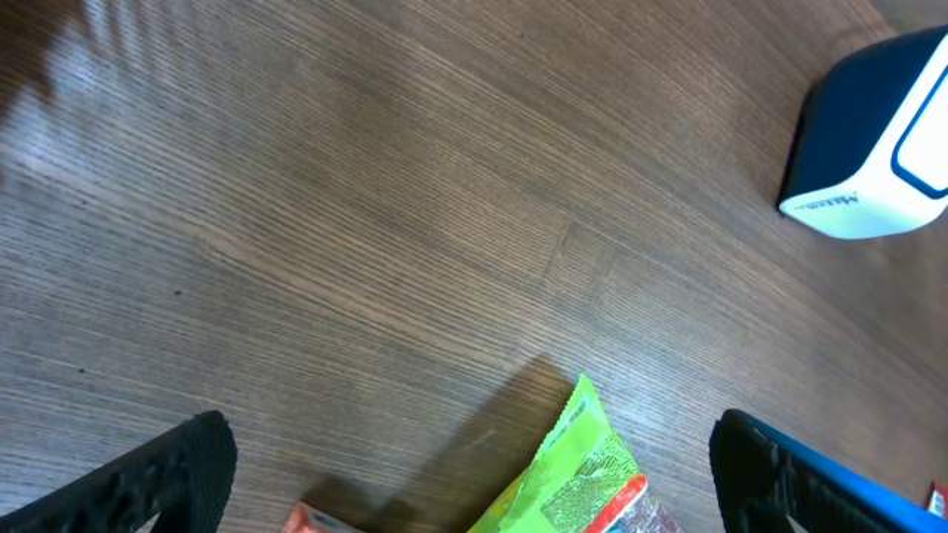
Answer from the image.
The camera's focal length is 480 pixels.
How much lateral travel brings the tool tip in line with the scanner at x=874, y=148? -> 24.0 cm to the right
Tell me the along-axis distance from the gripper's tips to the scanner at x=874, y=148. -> 21.7 cm
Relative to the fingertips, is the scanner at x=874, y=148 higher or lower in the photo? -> higher
